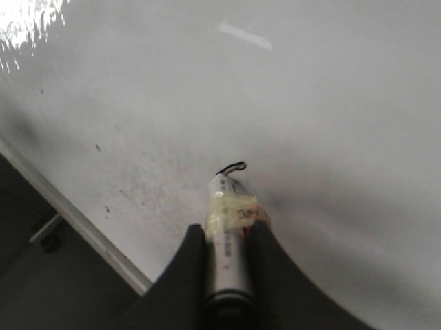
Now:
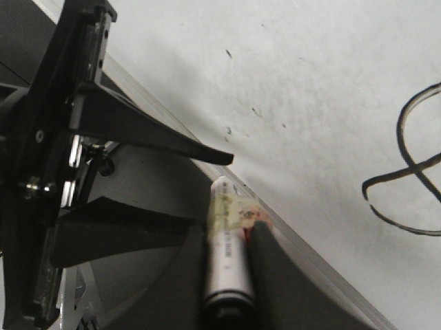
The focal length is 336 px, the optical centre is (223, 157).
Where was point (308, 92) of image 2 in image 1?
[153, 177]
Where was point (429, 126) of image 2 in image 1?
hidden
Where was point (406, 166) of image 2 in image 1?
hidden
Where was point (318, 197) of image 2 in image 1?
hidden
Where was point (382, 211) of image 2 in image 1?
hidden
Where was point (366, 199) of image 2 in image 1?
hidden
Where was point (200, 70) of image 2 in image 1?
[80, 160]
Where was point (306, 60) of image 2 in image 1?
[147, 153]
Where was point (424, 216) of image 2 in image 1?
hidden
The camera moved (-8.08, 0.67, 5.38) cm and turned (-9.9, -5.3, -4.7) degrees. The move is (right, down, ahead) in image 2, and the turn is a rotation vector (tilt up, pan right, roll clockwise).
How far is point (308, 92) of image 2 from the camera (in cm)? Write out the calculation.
In image 1: (153, 177)
Lens distortion: small
Corrected for the turn = (153, 177) rotated by (9.9, 5.3, 4.7) degrees = (186, 114)
Parallax in x = 186 - 308 = -122 px
Pixels from centre = 186 - 223 = -37 px
Depth = (focal length · move right - pixels from centre · move ahead) / parallax = (336 · (-8.08) - (-37) · 5.38) / (-122) = (-2714.88 - (-199.06)) / (-122) = -2515.82 / (-122) = 20.6 cm
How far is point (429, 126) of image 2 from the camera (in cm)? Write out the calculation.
In image 1: hidden, so can't triangulate
Estimated depth ≈ 16.8 cm
